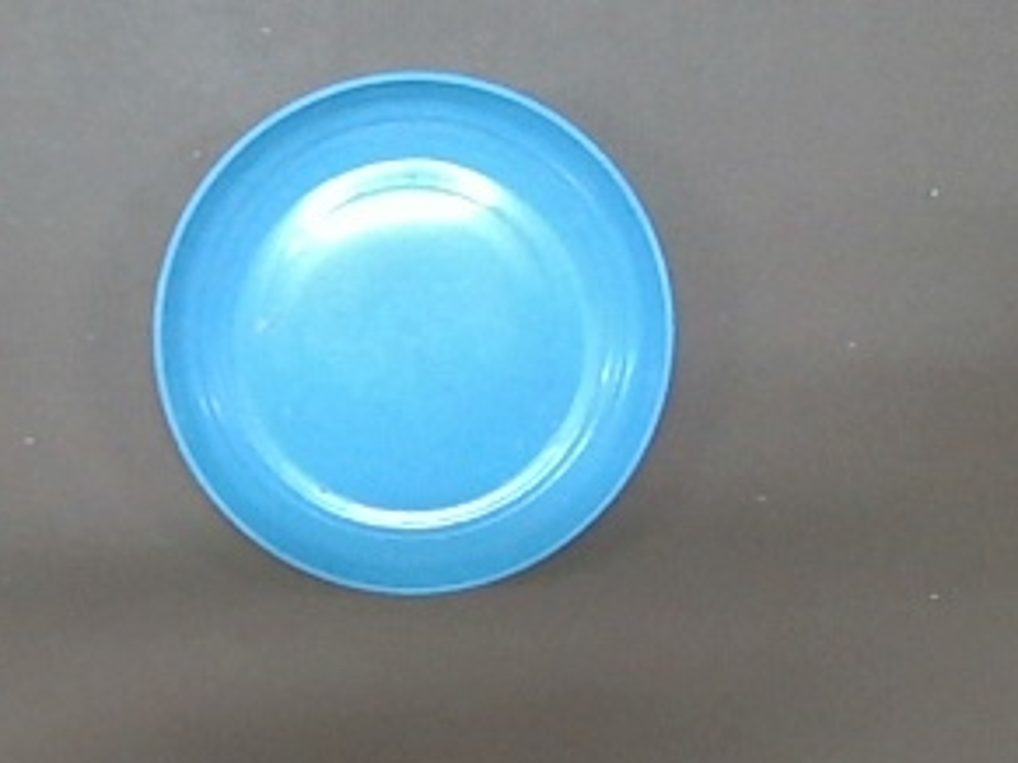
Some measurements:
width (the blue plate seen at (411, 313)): 19.9 centimeters
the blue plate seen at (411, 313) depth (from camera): 53.5 centimeters
